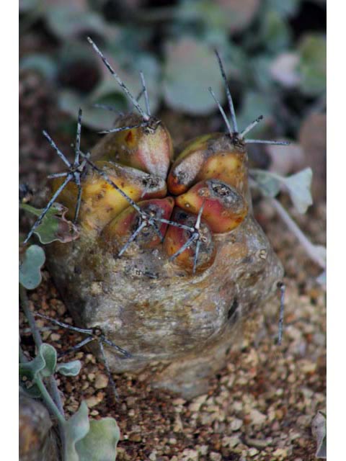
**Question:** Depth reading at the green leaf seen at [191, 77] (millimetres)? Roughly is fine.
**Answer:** 291mm

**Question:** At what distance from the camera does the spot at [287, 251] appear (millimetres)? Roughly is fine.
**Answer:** 269mm

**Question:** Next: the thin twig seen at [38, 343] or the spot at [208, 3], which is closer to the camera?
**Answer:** the thin twig seen at [38, 343]

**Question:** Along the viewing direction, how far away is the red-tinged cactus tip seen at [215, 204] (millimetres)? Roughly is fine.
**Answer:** 198mm

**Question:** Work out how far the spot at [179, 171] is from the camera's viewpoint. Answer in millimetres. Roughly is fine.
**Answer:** 206mm

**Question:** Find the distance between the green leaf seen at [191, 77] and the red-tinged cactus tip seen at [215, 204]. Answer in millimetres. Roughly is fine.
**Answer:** 102mm

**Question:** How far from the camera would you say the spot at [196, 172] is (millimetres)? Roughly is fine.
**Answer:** 207mm

